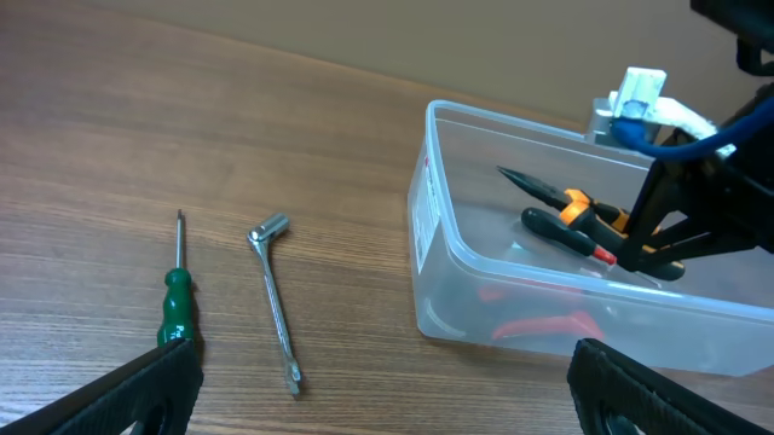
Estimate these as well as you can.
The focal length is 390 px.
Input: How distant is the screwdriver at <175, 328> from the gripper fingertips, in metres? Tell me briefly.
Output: The distance from the fingertips to the screwdriver at <175, 328> is 0.176 metres.
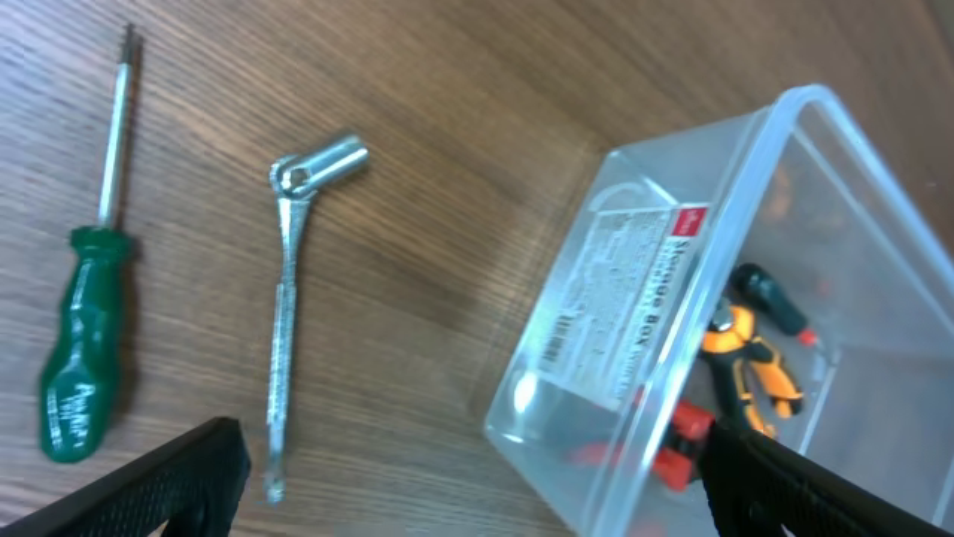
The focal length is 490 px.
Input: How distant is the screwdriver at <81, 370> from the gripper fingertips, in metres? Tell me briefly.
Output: The distance from the fingertips to the screwdriver at <81, 370> is 0.128 metres.
